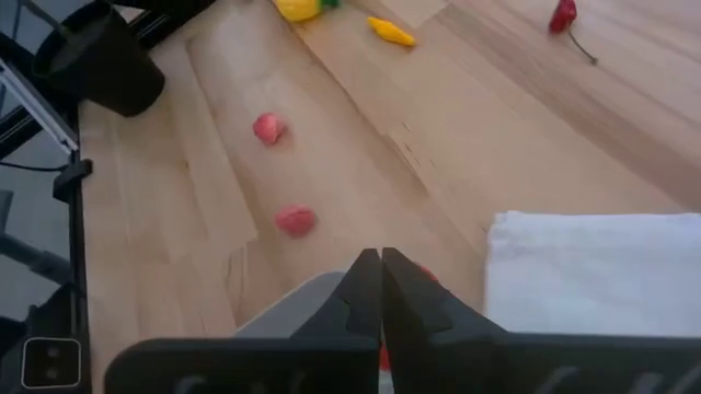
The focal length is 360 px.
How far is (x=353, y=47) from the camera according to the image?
14.82 inches

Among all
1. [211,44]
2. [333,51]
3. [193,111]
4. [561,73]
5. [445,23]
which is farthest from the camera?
[211,44]

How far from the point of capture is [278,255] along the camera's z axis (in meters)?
0.298

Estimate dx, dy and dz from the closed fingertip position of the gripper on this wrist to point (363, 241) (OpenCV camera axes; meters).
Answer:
(0.002, 0.014, 0.167)

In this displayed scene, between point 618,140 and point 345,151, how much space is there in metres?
0.203

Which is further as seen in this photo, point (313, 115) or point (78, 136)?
point (78, 136)

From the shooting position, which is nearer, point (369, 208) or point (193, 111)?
point (369, 208)

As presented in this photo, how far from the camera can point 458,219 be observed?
0.257 m

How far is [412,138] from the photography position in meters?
0.301

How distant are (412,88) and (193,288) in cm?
26.8

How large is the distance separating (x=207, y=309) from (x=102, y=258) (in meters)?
0.164

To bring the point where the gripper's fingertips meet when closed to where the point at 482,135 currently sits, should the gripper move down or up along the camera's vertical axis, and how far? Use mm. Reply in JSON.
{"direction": "up", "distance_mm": 69}

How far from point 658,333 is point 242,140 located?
1.179 ft

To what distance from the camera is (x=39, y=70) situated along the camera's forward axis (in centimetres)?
41.5

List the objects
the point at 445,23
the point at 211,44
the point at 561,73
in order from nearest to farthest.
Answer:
1. the point at 561,73
2. the point at 445,23
3. the point at 211,44

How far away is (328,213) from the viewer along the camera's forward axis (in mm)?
299

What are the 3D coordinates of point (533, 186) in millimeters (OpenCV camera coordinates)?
(131, -9, 247)

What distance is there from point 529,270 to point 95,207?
46.0cm

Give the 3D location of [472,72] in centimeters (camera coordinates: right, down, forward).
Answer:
(10.9, -11.0, 30.7)

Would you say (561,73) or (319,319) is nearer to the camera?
(319,319)

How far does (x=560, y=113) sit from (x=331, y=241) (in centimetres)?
20.0

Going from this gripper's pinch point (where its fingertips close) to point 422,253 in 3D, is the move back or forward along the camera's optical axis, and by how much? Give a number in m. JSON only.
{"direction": "forward", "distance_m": 0.146}

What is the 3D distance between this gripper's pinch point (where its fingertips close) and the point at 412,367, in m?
0.042

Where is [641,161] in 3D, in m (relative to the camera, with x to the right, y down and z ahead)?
(0.192, -0.025, 0.229)

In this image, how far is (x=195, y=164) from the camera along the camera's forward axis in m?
0.386

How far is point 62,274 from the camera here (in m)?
0.380

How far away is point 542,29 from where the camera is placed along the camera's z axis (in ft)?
0.988
